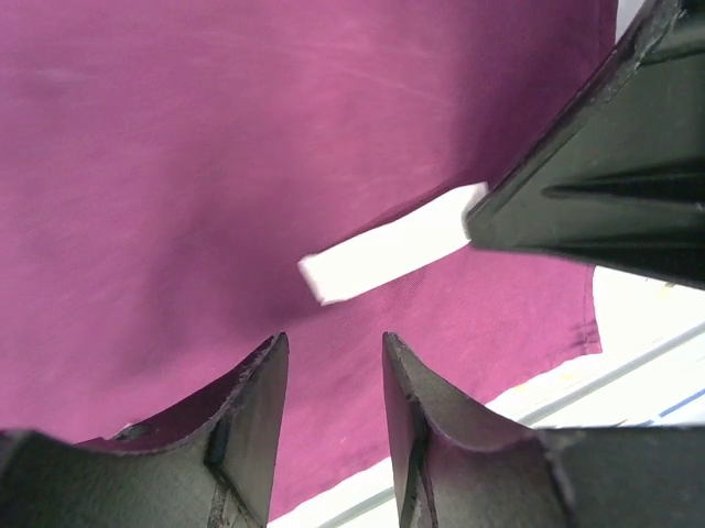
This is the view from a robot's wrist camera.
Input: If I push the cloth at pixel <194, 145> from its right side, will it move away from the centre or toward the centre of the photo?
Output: Away from the centre
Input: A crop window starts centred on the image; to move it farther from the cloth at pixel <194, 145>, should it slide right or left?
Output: Right
